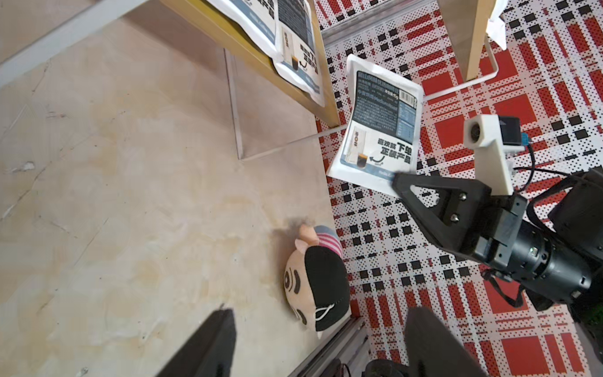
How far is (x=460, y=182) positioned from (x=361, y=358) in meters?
0.55

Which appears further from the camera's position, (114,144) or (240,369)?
(240,369)

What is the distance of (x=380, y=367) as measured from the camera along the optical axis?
1.491ft

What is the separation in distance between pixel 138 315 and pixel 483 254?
301 millimetres

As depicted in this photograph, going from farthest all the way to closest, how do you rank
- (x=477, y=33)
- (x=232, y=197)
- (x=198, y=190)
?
(x=232, y=197) > (x=198, y=190) > (x=477, y=33)

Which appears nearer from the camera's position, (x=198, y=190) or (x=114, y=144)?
(x=114, y=144)

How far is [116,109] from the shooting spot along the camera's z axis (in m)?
0.30

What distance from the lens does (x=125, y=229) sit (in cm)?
28.2

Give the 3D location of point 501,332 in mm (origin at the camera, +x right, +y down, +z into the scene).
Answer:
(432, 287, 653)

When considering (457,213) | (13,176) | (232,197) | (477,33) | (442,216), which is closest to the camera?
(13,176)

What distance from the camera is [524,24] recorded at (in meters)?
0.66

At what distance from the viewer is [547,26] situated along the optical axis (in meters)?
0.64

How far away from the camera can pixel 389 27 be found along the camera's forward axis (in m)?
0.81

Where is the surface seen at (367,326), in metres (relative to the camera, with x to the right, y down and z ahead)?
(0.170, 0.318, 0.780)

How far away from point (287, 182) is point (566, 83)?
0.66 m

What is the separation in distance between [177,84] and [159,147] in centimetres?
9.0

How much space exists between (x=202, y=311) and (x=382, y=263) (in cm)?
53.5

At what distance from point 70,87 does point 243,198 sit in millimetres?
238

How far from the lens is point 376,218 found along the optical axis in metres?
0.79

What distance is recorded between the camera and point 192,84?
0.40 m

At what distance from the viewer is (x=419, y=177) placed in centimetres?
29.1

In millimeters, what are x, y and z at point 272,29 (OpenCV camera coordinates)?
(-22, -117, 225)

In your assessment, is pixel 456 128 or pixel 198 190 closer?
pixel 198 190
